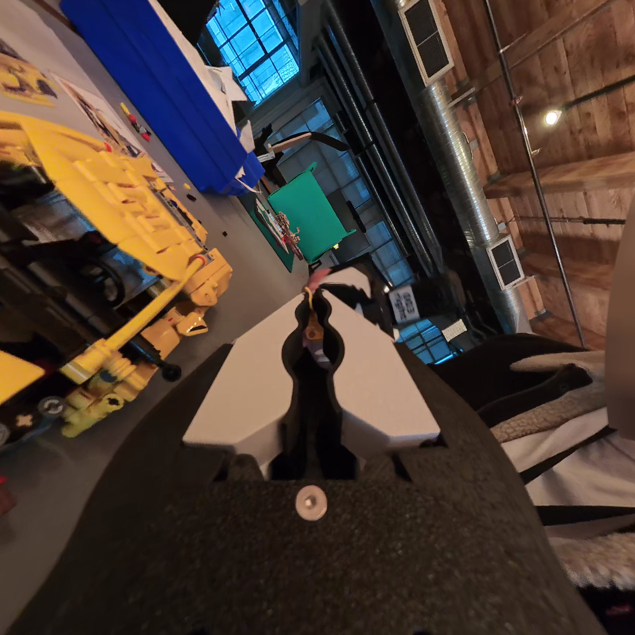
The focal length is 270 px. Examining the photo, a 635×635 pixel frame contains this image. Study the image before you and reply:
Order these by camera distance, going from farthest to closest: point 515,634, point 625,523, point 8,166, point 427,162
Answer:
point 427,162 > point 625,523 > point 8,166 > point 515,634

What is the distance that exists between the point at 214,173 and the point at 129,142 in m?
0.131

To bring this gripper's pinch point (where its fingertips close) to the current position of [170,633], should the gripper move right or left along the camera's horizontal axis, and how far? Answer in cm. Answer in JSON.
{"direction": "left", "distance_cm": 2.0}

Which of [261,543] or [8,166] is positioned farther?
[8,166]

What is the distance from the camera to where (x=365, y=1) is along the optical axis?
12.346 ft

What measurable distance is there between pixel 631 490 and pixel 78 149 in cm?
43.6

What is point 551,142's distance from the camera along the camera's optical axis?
2.863m

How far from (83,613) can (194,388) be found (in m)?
0.045

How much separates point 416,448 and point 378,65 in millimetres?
5700

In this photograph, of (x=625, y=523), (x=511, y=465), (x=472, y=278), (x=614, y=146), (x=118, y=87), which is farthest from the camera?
(x=472, y=278)

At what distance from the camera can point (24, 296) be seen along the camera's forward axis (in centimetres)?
8.2

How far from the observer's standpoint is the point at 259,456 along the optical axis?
6.8 centimetres

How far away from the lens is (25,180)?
0.111 m

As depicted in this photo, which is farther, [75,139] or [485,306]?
[485,306]

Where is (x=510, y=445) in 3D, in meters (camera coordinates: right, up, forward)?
(0.206, -0.137, 0.284)

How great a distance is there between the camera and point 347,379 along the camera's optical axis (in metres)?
0.081

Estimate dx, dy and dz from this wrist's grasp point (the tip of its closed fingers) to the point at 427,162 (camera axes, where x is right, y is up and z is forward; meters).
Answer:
(1.779, 2.499, 4.169)

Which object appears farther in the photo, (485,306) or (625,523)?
(485,306)

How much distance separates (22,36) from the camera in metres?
0.234

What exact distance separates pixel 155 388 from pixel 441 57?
3945 mm

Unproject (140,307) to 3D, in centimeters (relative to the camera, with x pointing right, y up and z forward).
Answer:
(-9.6, 0.5, 14.5)

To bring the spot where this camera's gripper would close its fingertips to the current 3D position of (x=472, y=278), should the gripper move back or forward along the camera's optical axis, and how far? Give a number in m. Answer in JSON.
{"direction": "forward", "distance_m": 4.705}

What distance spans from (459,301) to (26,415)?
31.1 cm

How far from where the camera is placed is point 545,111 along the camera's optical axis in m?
2.742

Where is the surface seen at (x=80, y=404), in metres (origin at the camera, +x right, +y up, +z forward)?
(-0.092, -0.034, 0.103)

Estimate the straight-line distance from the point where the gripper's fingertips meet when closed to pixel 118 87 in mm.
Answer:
475

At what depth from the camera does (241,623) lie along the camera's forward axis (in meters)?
0.037
